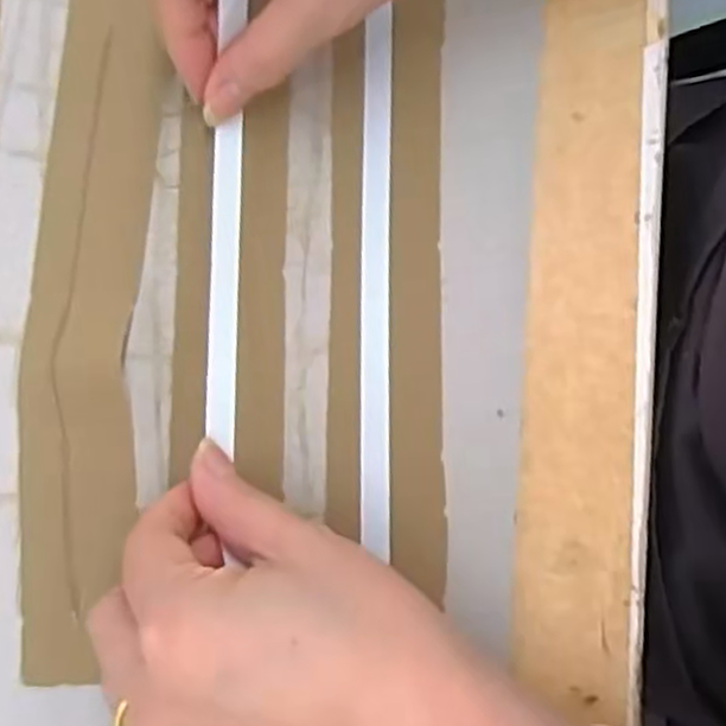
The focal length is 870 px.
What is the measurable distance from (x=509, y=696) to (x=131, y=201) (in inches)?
8.22

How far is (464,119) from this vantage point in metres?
0.320

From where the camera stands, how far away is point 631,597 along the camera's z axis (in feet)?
0.945

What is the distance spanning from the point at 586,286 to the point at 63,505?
0.196 m

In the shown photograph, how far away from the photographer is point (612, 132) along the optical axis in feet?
1.045

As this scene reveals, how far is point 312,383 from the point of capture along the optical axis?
0.302 m

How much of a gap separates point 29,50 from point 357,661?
0.250m

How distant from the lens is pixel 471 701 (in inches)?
8.47

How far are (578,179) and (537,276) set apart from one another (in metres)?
0.039

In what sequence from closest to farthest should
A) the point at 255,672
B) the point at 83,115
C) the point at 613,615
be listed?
the point at 255,672 < the point at 613,615 < the point at 83,115

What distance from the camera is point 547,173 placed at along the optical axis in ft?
1.039

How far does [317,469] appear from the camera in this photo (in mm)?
295

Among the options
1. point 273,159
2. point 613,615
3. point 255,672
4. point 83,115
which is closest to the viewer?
point 255,672

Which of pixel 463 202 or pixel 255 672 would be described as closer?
pixel 255 672

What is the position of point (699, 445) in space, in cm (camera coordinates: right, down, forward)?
(11.4, 2.8, 29.7)

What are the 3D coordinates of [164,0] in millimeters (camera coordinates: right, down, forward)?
(-64, -116, 278)

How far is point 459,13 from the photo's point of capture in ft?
1.072

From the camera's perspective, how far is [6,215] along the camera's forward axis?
0.308 meters

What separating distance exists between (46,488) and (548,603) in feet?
0.567

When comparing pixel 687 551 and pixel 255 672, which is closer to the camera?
pixel 255 672

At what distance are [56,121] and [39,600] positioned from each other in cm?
17.1

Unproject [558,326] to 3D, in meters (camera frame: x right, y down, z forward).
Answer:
(0.068, -0.013, 0.306)
